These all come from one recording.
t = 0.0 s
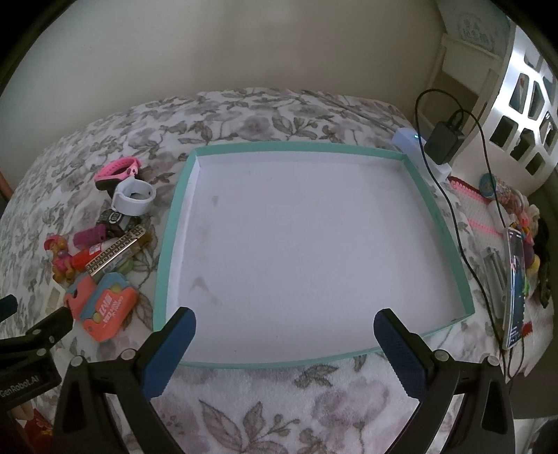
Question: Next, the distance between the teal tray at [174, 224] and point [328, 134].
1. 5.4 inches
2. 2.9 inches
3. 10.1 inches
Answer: 3.

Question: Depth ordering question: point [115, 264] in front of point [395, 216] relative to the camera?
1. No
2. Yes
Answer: 2.

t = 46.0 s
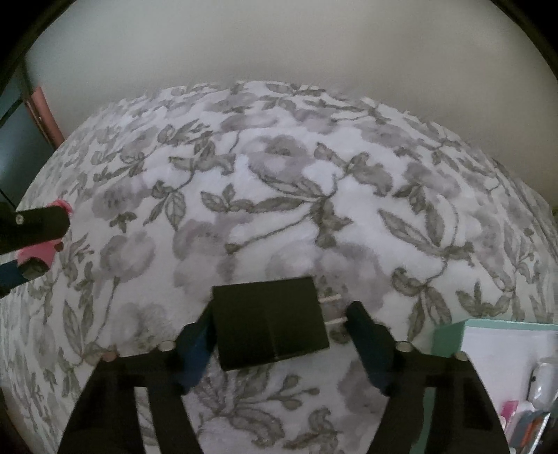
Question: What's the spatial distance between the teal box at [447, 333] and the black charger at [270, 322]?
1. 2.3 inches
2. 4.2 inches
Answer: 2.

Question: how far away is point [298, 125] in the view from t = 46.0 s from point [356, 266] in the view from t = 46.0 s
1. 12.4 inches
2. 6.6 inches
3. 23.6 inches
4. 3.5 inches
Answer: 2.

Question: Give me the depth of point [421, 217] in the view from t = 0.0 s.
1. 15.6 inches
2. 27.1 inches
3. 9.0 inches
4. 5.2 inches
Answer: 3.

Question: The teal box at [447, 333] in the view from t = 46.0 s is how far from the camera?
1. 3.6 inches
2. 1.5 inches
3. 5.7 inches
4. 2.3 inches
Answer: 1.

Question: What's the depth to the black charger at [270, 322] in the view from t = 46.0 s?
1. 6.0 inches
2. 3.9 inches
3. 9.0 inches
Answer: 2.

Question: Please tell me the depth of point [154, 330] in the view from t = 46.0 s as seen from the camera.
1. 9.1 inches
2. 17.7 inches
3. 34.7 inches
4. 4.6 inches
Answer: 4.

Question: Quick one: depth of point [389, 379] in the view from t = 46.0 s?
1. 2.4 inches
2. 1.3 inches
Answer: 1.

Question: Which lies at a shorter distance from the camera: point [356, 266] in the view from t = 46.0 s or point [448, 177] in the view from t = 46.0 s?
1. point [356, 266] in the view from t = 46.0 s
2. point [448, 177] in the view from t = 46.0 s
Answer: 1.

